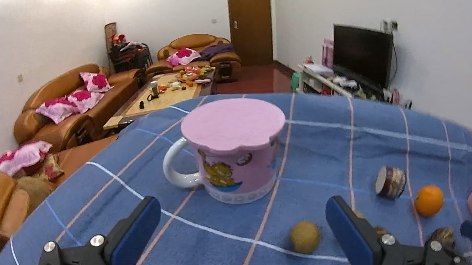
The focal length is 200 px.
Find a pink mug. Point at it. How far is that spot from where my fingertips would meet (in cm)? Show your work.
Where the fingertips would meet: pixel (241, 193), depth ≈ 13.1 cm
Pink mug: pixel (232, 135), depth ≈ 16.9 cm
Forward = object depth - fingertip depth = 16.9 - 13.1 = 3.8 cm
Right of the fingertips ≈ -0.8 cm
Down from the fingertips ≈ -4.0 cm
Total distance = √(forward² + right² + down²) = √(3.8² + (-0.8)² + (-4.0)²) = 5.6 cm
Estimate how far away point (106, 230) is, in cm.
15.6
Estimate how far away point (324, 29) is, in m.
2.081
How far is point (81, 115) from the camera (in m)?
1.399
